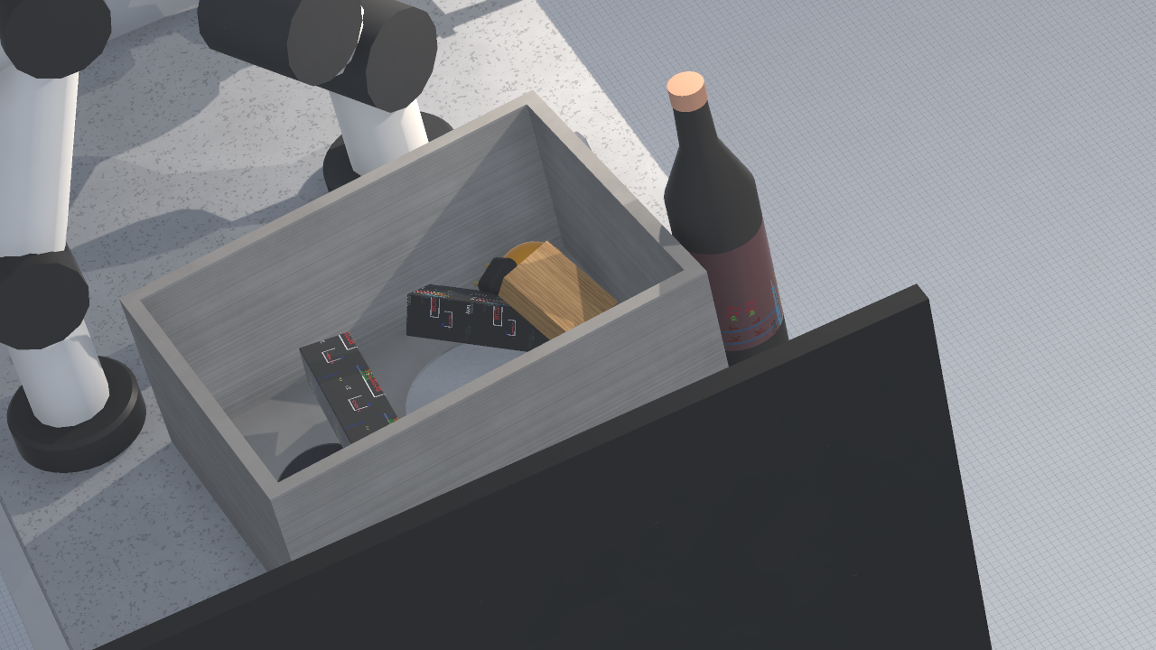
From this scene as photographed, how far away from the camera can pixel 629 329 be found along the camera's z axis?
3207 mm

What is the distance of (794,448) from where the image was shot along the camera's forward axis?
9.794 feet

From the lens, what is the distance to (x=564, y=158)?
133.31 inches

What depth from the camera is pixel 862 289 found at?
471.6cm

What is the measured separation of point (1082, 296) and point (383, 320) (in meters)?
1.393

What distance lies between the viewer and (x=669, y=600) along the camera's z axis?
3.028m

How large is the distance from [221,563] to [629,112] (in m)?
1.816

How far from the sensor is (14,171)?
3255 mm

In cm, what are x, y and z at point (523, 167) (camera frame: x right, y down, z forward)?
(-4.7, -13.6, 344.9)

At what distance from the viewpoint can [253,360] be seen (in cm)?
341.8

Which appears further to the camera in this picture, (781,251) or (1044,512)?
(781,251)

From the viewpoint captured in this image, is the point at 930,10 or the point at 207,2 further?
the point at 930,10

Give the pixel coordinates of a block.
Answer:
[554,292]

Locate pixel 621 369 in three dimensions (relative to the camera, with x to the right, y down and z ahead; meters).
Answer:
(0.035, 0.036, 3.227)

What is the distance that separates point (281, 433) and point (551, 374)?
1.079ft

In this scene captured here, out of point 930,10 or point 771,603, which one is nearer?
point 771,603

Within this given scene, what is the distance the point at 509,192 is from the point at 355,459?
0.405 meters

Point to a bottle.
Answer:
[722,226]

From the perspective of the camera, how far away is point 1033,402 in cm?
452.5
